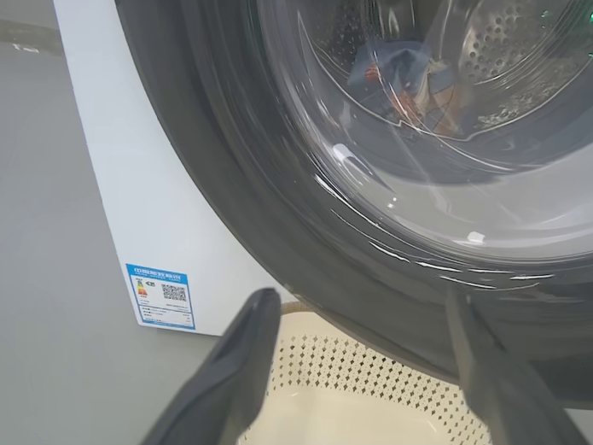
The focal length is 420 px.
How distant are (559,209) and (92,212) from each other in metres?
0.67

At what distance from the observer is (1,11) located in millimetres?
992

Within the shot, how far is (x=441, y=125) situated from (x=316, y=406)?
14.40 inches

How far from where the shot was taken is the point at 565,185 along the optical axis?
35.2 cm

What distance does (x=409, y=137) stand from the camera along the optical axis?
1.314ft

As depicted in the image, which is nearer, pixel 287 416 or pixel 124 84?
pixel 124 84

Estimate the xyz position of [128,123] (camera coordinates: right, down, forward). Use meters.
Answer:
(-0.135, -0.081, 0.370)

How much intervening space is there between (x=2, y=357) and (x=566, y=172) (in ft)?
2.14

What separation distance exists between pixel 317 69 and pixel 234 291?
26.3 cm

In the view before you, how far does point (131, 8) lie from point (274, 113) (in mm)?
109

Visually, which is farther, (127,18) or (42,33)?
(42,33)

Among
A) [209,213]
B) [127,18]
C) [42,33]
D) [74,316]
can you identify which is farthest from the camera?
[42,33]

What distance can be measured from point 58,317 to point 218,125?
0.41 metres

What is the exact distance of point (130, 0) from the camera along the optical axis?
0.28 metres

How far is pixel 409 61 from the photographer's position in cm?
39.6

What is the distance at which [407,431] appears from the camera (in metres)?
0.50

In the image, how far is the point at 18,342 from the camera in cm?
56.1

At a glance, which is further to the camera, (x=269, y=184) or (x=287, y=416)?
(x=287, y=416)

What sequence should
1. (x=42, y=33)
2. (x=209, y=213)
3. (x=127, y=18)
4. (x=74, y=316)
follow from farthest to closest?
(x=42, y=33) > (x=74, y=316) > (x=209, y=213) > (x=127, y=18)

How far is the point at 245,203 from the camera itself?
1.140 feet

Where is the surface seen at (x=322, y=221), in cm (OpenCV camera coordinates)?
(2.1, -0.1, 33.1)

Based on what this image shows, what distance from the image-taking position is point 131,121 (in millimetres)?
368

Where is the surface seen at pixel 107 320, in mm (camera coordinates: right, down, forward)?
(-241, 128, 592)
